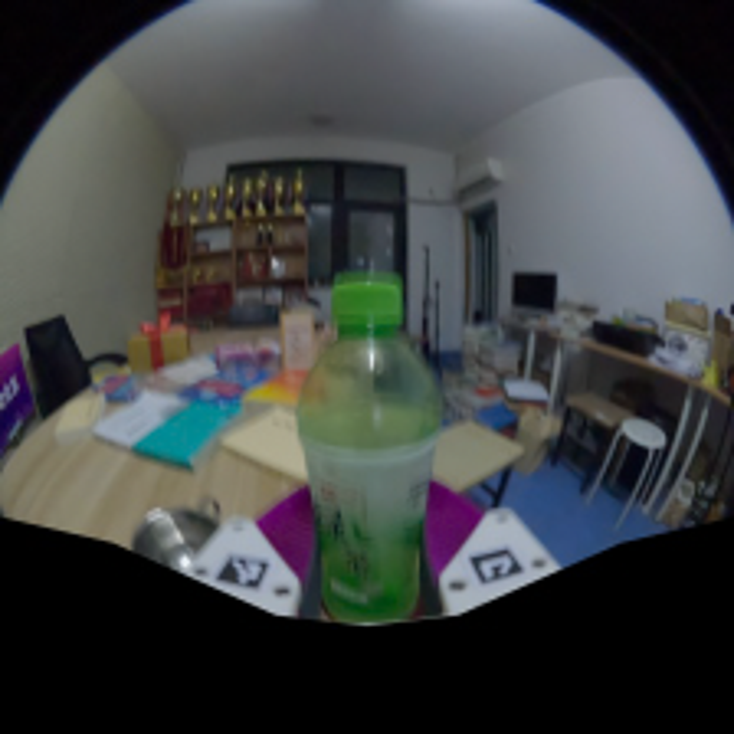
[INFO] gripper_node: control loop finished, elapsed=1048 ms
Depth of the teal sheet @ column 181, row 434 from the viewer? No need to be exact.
0.4 metres.
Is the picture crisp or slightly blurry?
Slightly blurry
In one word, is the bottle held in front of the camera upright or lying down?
Upright
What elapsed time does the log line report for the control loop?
The log line reports an elapsed time of 1048 ms.
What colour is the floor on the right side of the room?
Blue
